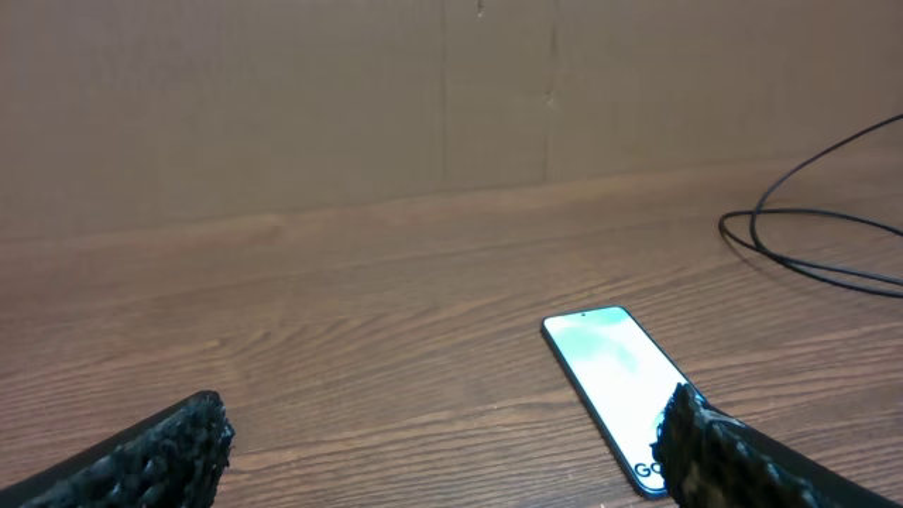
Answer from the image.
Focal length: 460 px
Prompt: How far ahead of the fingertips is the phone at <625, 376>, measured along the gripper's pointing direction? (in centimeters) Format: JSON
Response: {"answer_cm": 17.9}

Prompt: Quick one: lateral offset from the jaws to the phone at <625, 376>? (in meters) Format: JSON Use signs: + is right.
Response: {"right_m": 0.121}

